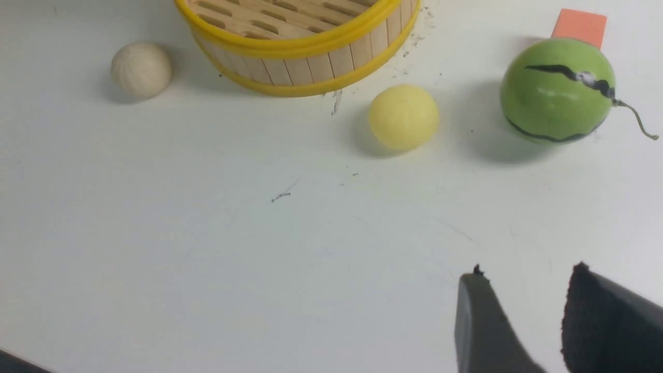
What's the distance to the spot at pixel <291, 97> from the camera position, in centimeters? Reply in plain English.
The depth of the spot at pixel <291, 97> is 41.5 centimetres.
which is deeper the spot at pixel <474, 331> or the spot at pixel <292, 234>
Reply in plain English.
Of the spot at pixel <474, 331> and the spot at pixel <292, 234>, the one with the larger depth is the spot at pixel <292, 234>.
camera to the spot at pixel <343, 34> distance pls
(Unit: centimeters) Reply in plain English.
Measured from the camera, the spot at pixel <343, 34> is 35.6 centimetres away.
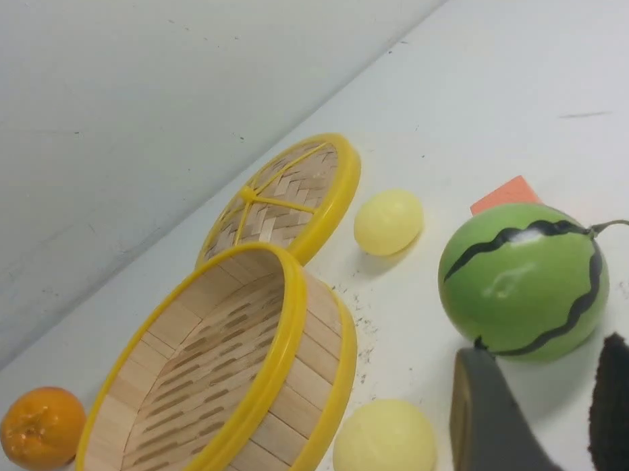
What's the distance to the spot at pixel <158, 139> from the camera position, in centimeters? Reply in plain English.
The depth of the spot at pixel <158, 139> is 82.0 centimetres.
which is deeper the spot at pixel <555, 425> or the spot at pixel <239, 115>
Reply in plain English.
Of the spot at pixel <555, 425> and the spot at pixel <239, 115>, the one with the larger depth is the spot at pixel <239, 115>.
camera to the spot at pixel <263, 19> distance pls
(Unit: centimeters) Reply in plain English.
Measured from the camera, the spot at pixel <263, 19> is 75.6 centimetres away.
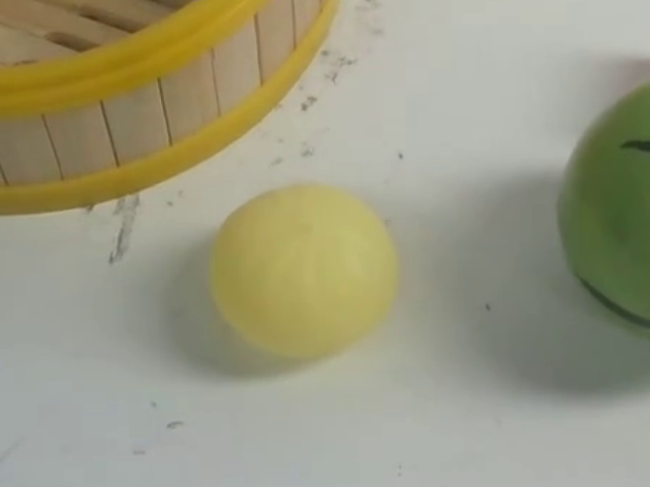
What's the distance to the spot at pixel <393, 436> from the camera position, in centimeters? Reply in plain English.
The depth of the spot at pixel <393, 436> is 38.0 centimetres.
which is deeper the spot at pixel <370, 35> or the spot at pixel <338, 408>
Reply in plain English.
Of the spot at pixel <370, 35> and the spot at pixel <338, 408>, the one with the larger depth is the spot at pixel <370, 35>.
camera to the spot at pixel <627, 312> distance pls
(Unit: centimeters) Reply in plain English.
Measured from the camera, the spot at pixel <627, 312> is 36.2 centimetres away.
